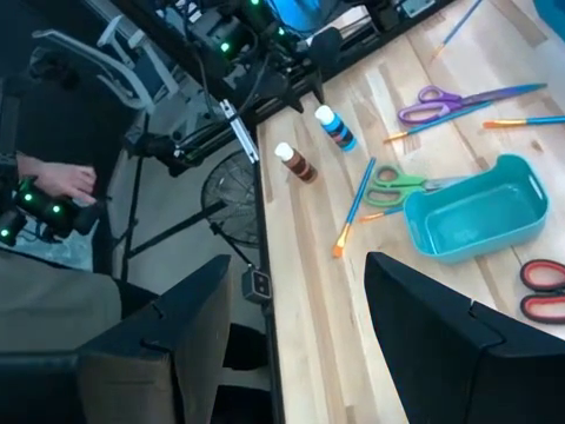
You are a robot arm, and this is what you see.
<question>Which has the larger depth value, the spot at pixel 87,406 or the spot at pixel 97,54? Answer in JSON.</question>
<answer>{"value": "spot at pixel 97,54"}</answer>
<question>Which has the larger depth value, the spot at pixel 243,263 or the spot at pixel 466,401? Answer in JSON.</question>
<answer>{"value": "spot at pixel 243,263"}</answer>
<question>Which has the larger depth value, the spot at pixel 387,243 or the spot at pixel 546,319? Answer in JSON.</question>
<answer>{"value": "spot at pixel 387,243"}</answer>
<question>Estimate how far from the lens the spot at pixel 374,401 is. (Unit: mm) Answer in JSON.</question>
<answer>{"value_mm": 496}</answer>
